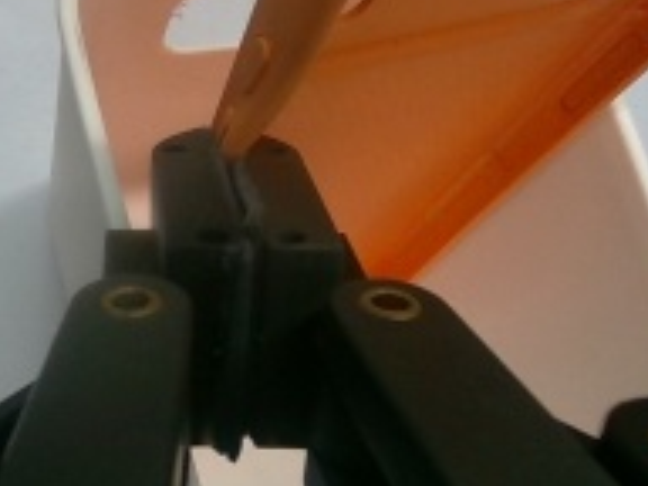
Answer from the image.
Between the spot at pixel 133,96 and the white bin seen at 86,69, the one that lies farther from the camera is the spot at pixel 133,96.
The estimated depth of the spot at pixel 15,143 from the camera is 19.0cm.
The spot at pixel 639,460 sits 6.8cm from the camera.
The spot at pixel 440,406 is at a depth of 6.8cm.
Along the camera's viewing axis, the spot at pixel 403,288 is 8.8cm out.
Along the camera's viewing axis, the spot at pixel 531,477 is 6.1cm out.
